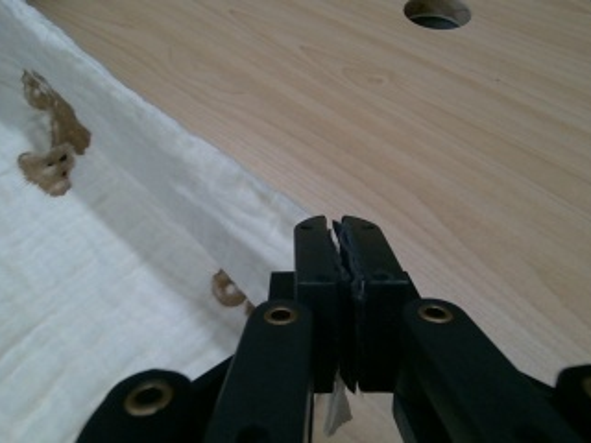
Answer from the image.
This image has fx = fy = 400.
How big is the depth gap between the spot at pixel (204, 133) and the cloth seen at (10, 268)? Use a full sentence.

Seen from the camera, the spot at pixel (204, 133) lies further off than the cloth seen at (10, 268) by about 47mm.

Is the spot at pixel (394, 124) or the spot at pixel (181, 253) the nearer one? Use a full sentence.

The spot at pixel (394, 124) and the spot at pixel (181, 253) differ in depth, and the closer of them is the spot at pixel (181, 253).

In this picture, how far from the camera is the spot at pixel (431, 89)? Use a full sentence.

From where the picture was taken, the spot at pixel (431, 89) is about 250mm away.

